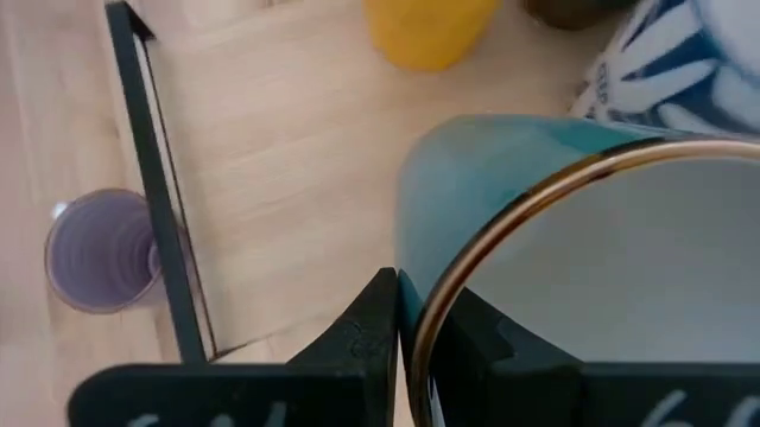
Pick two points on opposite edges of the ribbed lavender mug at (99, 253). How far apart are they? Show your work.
Physical size ≈ 8.6 cm
Endpoints: (87, 195), (112, 311)
Size in the image = √((112 - 87)² + (311 - 195)²) = 119 px
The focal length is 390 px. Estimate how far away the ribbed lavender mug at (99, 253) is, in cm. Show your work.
Depth = focal length · physical size / size in the image = 390 · 8.6 / 119 = 28.2 cm
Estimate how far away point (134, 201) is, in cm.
28.4
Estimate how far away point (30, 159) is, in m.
0.386
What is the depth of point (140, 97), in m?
0.201
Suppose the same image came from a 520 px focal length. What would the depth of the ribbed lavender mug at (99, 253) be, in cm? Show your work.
Depth = focal length · physical size / size in the image = 520 · 8.6 / 119 = 37.6 cm
